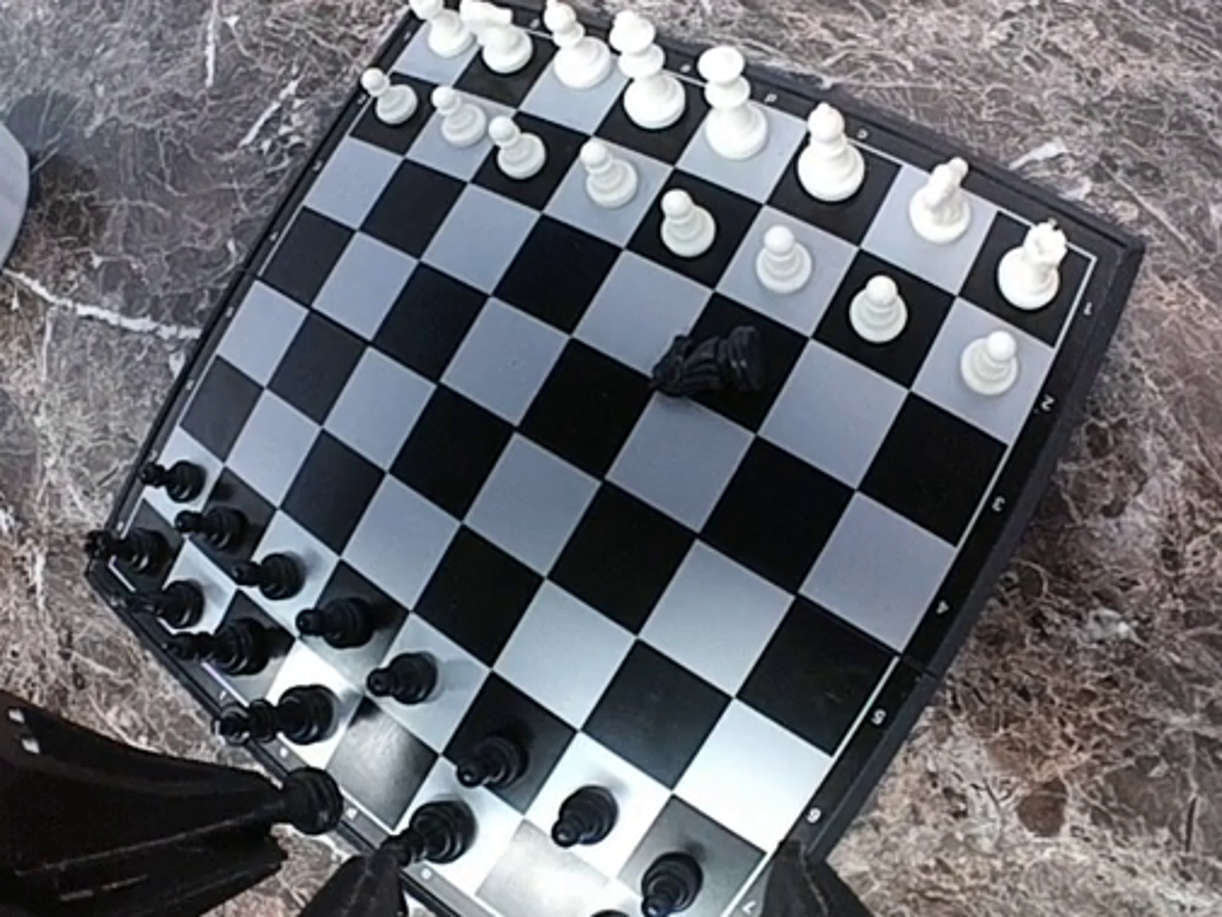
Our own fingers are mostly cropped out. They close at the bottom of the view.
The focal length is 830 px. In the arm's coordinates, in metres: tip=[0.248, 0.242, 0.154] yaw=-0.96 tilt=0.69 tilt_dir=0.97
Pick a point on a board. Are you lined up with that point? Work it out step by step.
Board: at (712, 596)
Going straight down, the gripper lands at: (717, 754)
Error right in the picture ≈ 0.000 m
Error up in the picture ≈ 0.043 m
Picture right, in the arm's axes = (cos(yaw), sin(yaw)) = (cos(-0.96), sin(-0.96)) = (0.574, -0.819)
Picture up, in the arm's axes = (-sin(yaw), cos(yaw)) = (0.819, 0.574)
Move = error right × picture right + error up × picture up = 0.000 × (0.574, -0.819) + 0.043 × (0.819, 0.574) = (0.035, 0.025) m
Target = tip + move = (0.248, 0.242) + (0.035, 0.025) = (0.283, 0.267) m
Length of the move = √(0.035² + 0.025²) = 0.043 m
Lined up (within 0.02 m)? 0.043 ≥ 0.02, so no
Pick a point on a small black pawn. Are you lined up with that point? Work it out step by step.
Small black pawn: at (180, 480)
Going straight down, the gripper lands at: (717, 754)
Error right in the picture ≈ -0.187 m
Error up in the picture ≈ 0.085 m
Picture right, in the arm's axes = (cos(yaw), sin(yaw)) = (cos(-0.96), sin(-0.96)) = (0.574, -0.819)
Picture up, in the arm's axes = (-sin(yaw), cos(yaw)) = (0.819, 0.574)
Move = error right × picture right + error up × picture up = -0.187 × (0.574, -0.819) + 0.085 × (0.819, 0.574) = (-0.038, 0.202) m
Target = tip + move = (0.248, 0.242) + (-0.038, 0.202) = (0.210, 0.444) m
Length of the move = √((-0.038)² + 0.202²) = 0.206 m
Lined up (within 0.02 m)? 0.206 ≥ 0.02, so no
